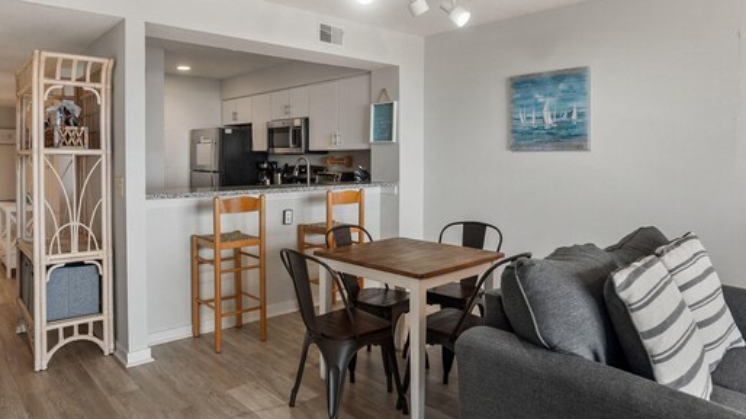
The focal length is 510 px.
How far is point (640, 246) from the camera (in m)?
2.408
